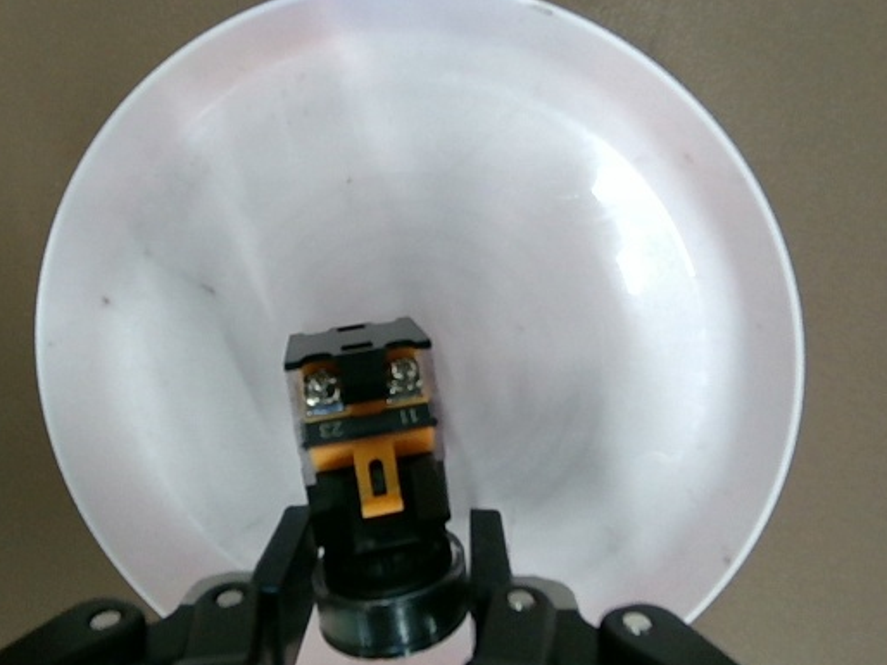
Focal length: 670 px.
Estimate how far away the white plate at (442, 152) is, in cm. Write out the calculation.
True span ~ 18.0 cm
Edge pixels: (41, 290), (798, 306)
Apparent span = sqrt((798 - 41)**2 + (306 - 290)**2) = 757 px
Distance = focal length * true span / apparent span = 670 * 18.0 / 757 = 15.9 cm
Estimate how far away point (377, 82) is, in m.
0.159
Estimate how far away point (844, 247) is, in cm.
16.3
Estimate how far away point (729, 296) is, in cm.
16.0
